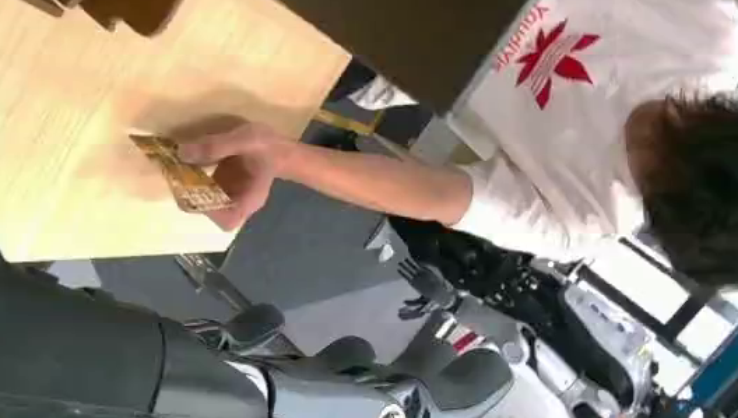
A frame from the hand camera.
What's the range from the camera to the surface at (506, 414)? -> Roughly 700.3 cm
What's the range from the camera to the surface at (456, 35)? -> Roughly 27.6 cm
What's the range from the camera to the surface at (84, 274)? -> Roughly 176.6 cm
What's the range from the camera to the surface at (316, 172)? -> Roughly 67.1 cm
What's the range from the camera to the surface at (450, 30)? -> Roughly 27.9 cm
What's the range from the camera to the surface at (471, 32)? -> Roughly 27.2 cm
